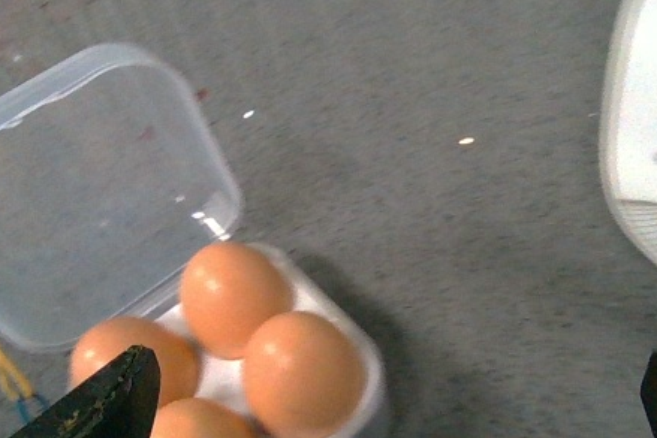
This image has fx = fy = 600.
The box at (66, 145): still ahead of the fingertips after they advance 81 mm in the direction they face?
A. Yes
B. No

A

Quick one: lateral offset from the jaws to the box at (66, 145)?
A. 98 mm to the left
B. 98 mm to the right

A

